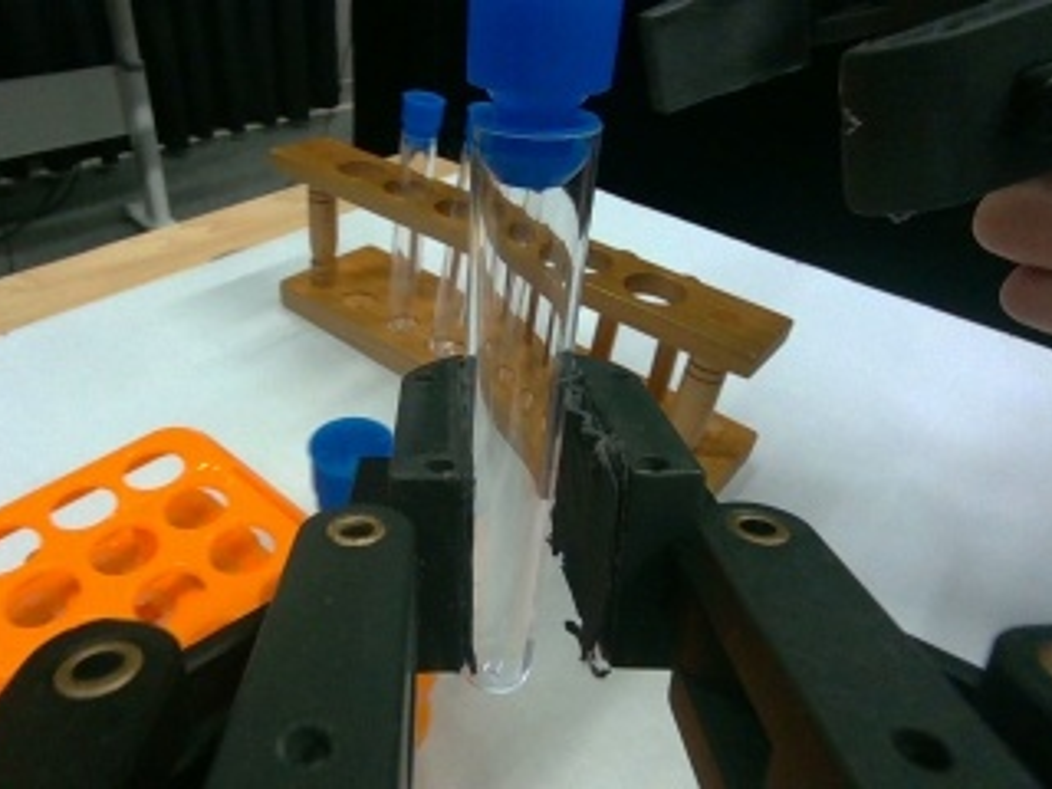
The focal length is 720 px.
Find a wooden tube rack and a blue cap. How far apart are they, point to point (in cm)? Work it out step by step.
Wooden tube rack: pixel (711, 330), depth ≈ 23.5 cm
Blue cap: pixel (540, 41), depth ≈ 5.7 cm
Difference across the image ≈ 8.0 cm
Depth difference = 23.5 - 5.7 = 17.8 cm
Distance = sqrt(difference across the image^2 + depth difference^2) = sqrt(8.0^2 + 17.8^2) = 19.5 cm
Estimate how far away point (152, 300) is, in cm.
38.6
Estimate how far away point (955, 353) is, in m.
0.40
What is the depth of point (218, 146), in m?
2.29
